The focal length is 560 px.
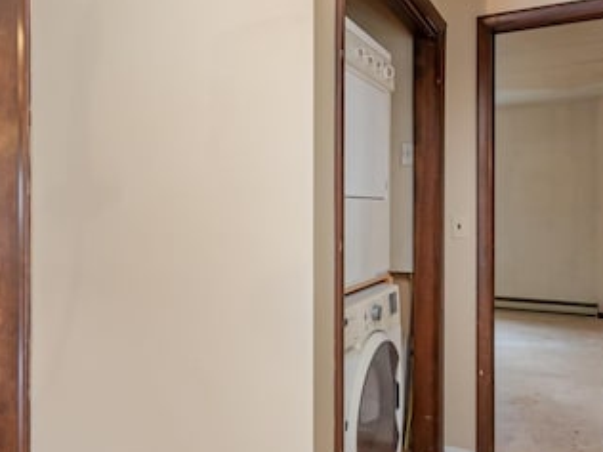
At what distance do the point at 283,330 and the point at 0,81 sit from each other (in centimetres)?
136

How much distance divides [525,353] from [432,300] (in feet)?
8.54

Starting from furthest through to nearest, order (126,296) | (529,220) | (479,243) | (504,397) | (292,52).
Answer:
1. (529,220)
2. (504,397)
3. (479,243)
4. (126,296)
5. (292,52)

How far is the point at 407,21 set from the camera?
2547mm

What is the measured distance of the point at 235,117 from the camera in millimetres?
1451

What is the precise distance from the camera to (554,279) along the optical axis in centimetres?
660

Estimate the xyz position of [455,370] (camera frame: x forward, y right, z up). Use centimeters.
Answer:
(276, 75, -71)

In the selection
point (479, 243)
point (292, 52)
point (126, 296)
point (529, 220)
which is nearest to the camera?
point (292, 52)

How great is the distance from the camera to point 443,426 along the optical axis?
278 cm

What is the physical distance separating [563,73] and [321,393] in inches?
187

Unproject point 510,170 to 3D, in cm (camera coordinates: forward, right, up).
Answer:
(669, 251, 67)

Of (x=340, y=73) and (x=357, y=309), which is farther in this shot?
(x=357, y=309)

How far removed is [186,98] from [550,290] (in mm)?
6163

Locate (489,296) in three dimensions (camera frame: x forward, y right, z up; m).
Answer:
(2.72, 0.91, -0.34)

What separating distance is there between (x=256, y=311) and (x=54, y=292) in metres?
0.77

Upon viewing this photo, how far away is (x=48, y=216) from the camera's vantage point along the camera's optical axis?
70.7 inches

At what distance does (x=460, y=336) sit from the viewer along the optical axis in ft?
9.03

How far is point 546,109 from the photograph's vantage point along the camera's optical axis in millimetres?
6446

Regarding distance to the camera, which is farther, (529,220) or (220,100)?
(529,220)

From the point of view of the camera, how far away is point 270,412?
1.42 metres

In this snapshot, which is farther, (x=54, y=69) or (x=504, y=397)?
(x=504, y=397)

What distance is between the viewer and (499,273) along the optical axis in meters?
6.89

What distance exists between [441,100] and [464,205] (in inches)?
20.7
